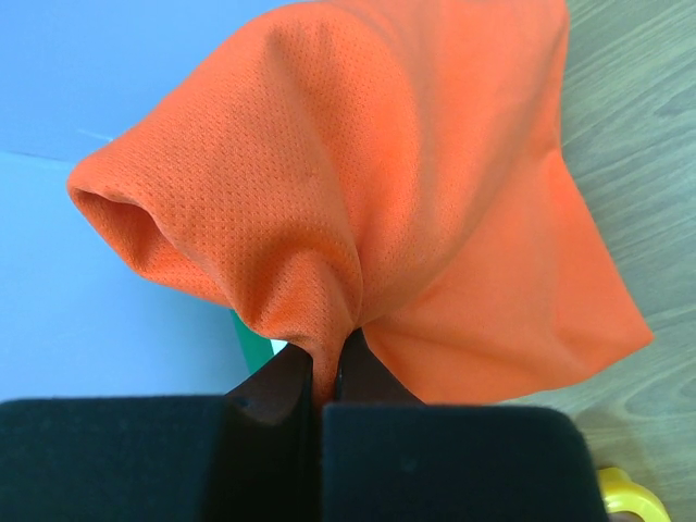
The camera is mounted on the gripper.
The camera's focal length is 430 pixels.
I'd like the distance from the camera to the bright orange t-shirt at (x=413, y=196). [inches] Roughly 5 in from the viewpoint.
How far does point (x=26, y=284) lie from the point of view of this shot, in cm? 29 cm or so.
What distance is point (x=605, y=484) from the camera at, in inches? I'd estimate 10 in.
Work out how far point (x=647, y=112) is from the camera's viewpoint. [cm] 27 cm, roughly.
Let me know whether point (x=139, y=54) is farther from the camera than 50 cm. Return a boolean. False
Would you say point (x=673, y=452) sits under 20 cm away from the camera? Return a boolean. False
